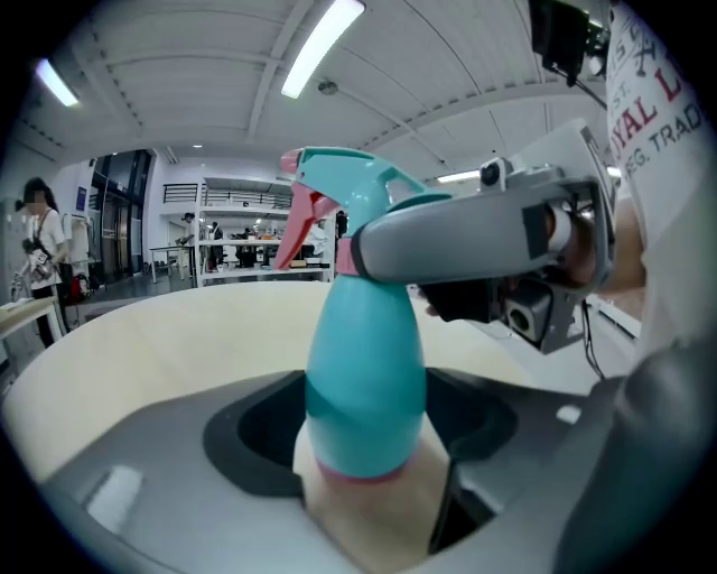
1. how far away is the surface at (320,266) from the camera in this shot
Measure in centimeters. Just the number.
276.9
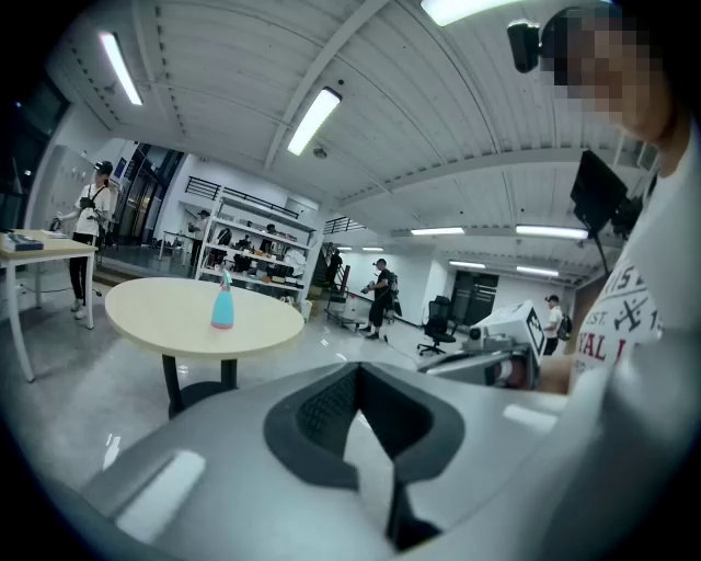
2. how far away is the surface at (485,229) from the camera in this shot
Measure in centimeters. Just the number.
298.8
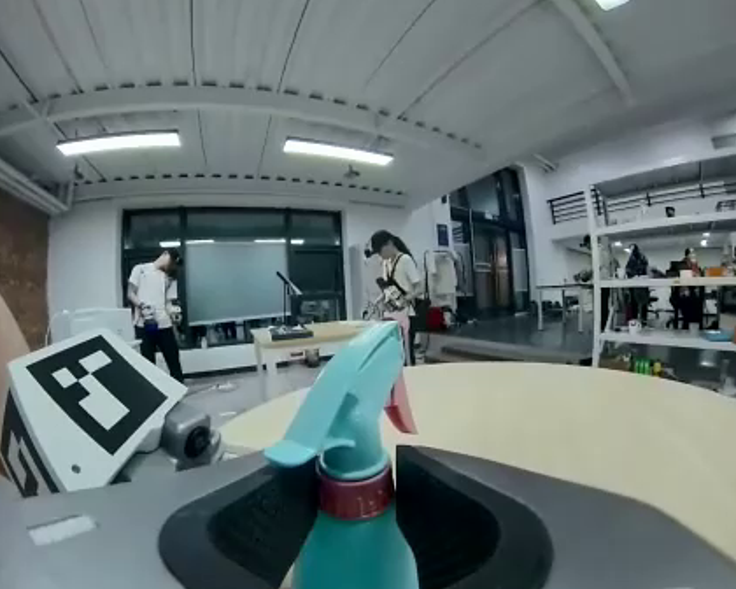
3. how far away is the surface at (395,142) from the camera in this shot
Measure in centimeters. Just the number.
305.8
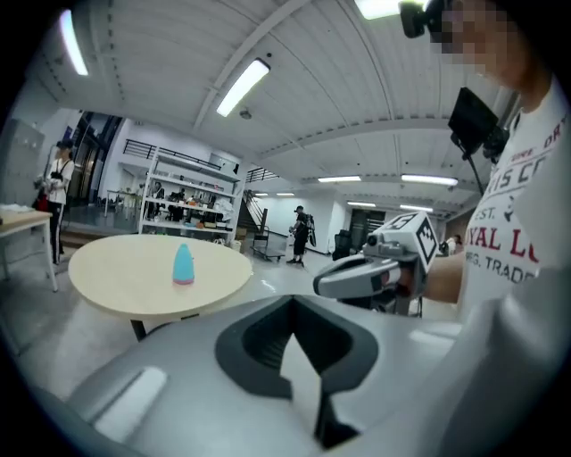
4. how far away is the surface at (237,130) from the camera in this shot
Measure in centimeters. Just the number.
255.0
